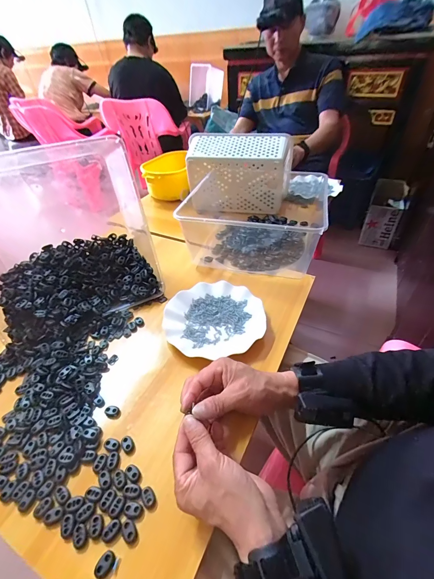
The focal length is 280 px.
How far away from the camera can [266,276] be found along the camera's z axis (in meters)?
0.622

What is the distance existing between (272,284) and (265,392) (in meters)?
0.306

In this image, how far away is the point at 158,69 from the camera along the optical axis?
1.643m

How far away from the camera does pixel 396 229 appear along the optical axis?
1.484 metres

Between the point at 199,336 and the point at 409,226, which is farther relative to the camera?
the point at 409,226

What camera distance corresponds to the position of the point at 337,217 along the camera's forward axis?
1700mm

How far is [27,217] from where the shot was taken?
0.550 metres

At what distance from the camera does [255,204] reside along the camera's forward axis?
84.0cm

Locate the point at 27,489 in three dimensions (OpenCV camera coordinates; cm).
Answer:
(-23.2, 24.5, 34.3)

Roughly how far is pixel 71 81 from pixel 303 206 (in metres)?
2.332

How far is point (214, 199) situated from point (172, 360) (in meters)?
0.551

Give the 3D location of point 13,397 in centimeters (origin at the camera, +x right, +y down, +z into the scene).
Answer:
(-32.0, 16.9, 44.1)

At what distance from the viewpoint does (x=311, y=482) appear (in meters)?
0.429

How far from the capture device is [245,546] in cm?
24.4

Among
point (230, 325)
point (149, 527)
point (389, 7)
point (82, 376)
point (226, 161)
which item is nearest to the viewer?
point (149, 527)

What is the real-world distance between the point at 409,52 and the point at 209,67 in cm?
139.2

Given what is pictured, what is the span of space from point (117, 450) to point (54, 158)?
52.4 cm

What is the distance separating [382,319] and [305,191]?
686 millimetres

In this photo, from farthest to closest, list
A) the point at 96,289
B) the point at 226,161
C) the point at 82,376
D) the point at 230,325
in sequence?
the point at 226,161 → the point at 96,289 → the point at 230,325 → the point at 82,376

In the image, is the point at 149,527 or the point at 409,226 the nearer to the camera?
the point at 149,527

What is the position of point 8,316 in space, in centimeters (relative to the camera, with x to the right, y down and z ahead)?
(-37.1, 4.9, 49.9)

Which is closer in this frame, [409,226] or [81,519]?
[81,519]

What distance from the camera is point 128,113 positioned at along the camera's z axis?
167.4cm
